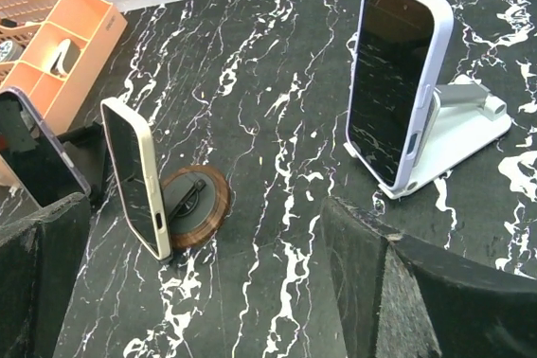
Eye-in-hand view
The left/right displacement of the white stand at (468,122) relative to the tool tip is 211 mm right.
The forward distance from the fingertips along the gripper's pointing direction to the white stand at (468,122) is 152 mm.
